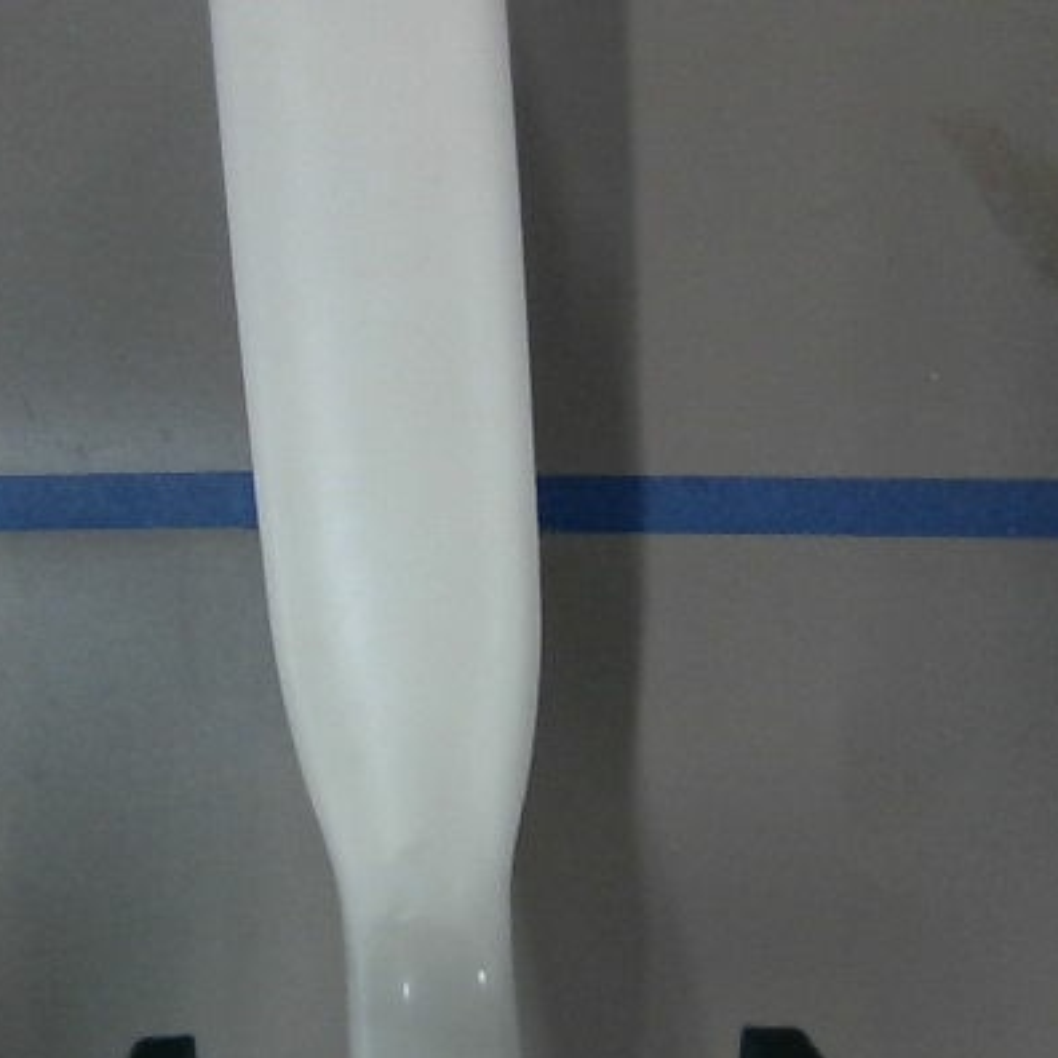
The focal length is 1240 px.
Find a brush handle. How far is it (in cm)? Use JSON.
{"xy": [362, 108], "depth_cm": 16.2}
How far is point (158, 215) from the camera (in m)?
0.220
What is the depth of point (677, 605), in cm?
21.6
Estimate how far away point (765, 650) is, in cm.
21.6
